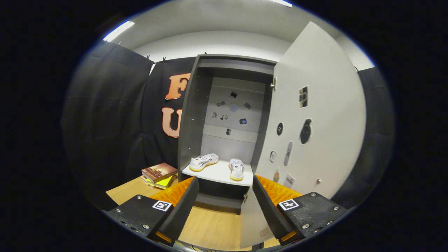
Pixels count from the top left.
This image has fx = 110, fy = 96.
Prompt: Tell me the distance between the cabinet located at (x=196, y=115) and the pale shelf located at (x=219, y=173). A rough figure will do. Reply in plain English.
Response: In the real scene, the cabinet located at (x=196, y=115) and the pale shelf located at (x=219, y=173) are separated by 13 in, point to point.

Prompt: Work out which of pixel (x=135, y=100) and the pale shelf located at (x=219, y=173) is closer to the camera. Reply in plain English.
Response: Comparing how far pixel (x=135, y=100) and the pale shelf located at (x=219, y=173) are from the camera, the nearer is the pale shelf located at (x=219, y=173).

Prompt: farther from camera: pixel (x=154, y=129) than the cabinet located at (x=196, y=115)?
Response: yes

Prompt: From the camera, how far is pixel (x=250, y=171)? A rough figure will do. Reply in plain English.
Response: Pixel (x=250, y=171) has a depth from the camera of 23 in.

Prompt: is pixel (x=267, y=88) behind pixel (x=166, y=94) depth-wise
Response: no

Prompt: As seen in the photo, which lies farther from the camera: pixel (x=147, y=104) or pixel (x=260, y=101)? Reply in plain English.
Response: Depth comparison of pixel (x=147, y=104) and pixel (x=260, y=101): the farther is pixel (x=147, y=104).

